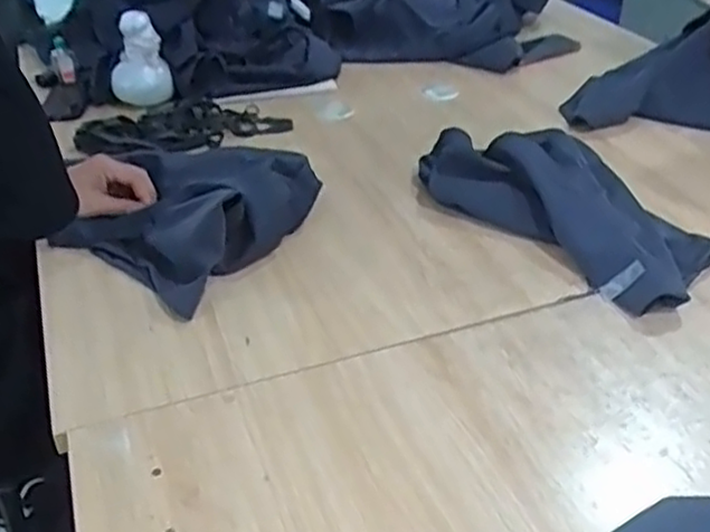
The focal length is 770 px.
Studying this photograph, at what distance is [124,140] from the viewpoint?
1121 mm

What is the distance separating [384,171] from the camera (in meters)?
1.068

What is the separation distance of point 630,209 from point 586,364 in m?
0.256

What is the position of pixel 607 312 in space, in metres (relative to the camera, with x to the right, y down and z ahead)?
(0.273, 0.050, 0.838)

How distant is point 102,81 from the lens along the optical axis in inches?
52.76

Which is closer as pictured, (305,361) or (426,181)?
(305,361)

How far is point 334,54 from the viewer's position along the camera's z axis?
140.4 cm

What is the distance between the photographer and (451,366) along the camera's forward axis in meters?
0.773

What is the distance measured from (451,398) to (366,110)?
2.138 ft

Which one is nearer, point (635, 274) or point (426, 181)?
point (635, 274)

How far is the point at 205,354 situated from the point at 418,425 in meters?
0.236

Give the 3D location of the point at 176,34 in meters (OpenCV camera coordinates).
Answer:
(-0.309, -0.401, 1.322)

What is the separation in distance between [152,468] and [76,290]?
30.4cm

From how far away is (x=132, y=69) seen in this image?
49.00 inches

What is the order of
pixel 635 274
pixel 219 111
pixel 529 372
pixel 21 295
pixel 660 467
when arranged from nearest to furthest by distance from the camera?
1. pixel 660 467
2. pixel 529 372
3. pixel 635 274
4. pixel 21 295
5. pixel 219 111

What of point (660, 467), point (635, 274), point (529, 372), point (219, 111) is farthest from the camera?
point (219, 111)

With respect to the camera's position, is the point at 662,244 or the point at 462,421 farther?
the point at 662,244

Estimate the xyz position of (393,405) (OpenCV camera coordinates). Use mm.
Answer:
(36, 132, 728)

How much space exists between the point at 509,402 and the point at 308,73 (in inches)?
32.89

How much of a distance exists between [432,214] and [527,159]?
0.149m

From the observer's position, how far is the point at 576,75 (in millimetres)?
1383

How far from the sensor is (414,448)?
681mm

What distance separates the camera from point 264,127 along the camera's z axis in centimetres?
122.1
